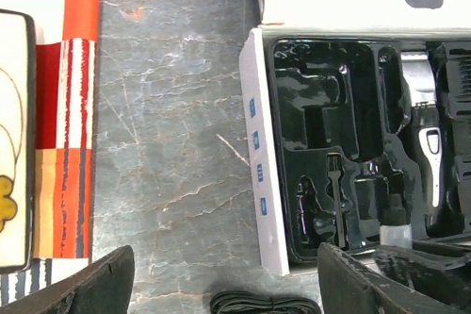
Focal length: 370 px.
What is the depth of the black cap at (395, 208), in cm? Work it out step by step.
True size ≈ 2.4 cm
Edge pixels: (395, 193), (395, 225)
Size in the image = 225 − 193 = 32 px
Depth = focal length × true size ÷ size in the image = 370 × 2.4 ÷ 32 = 27.8 cm
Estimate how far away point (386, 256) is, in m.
0.261
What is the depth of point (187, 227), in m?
0.344
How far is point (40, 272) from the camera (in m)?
0.305
